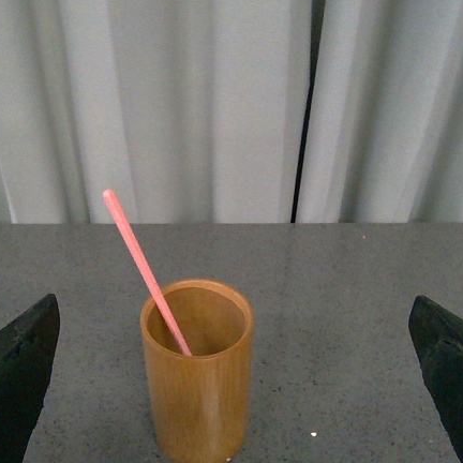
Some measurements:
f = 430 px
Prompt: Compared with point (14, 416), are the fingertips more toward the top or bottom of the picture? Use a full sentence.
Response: The fingertips are nearer the top of the picture than point (14, 416).

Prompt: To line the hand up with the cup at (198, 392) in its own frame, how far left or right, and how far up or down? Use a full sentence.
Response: To line the gripper up with the cup at (198, 392) in its own frame, it should move 3 millimetres left and 184 millimetres down.

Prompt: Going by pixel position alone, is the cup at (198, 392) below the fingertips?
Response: Yes.

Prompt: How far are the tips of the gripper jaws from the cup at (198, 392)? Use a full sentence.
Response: The cup at (198, 392) sits 216 millimetres from the gripper's fingertips.

